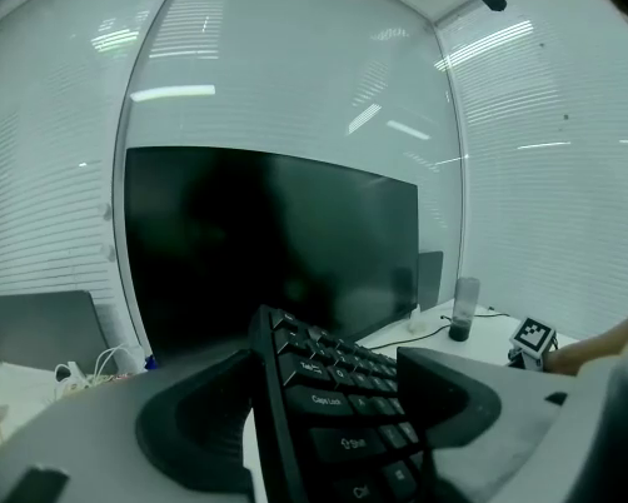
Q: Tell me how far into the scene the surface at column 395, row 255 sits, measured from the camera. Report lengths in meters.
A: approximately 0.434 meters
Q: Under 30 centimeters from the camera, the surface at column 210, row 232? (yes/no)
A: yes
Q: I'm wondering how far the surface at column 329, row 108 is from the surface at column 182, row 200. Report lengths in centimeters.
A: approximately 47.4 centimeters
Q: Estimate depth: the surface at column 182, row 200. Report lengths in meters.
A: approximately 0.207 meters
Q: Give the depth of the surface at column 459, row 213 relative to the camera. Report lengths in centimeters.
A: approximately 72.4 centimeters
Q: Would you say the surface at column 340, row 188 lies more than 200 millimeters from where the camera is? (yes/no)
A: yes
